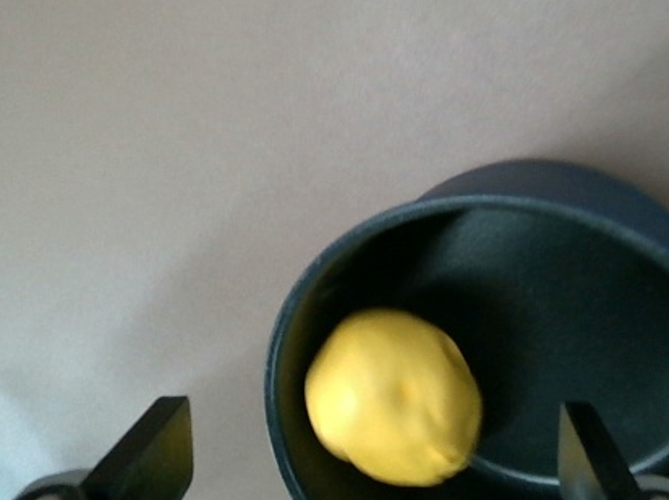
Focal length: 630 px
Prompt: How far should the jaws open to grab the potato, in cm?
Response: 7.0 cm

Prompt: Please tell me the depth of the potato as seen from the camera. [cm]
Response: 22.7 cm

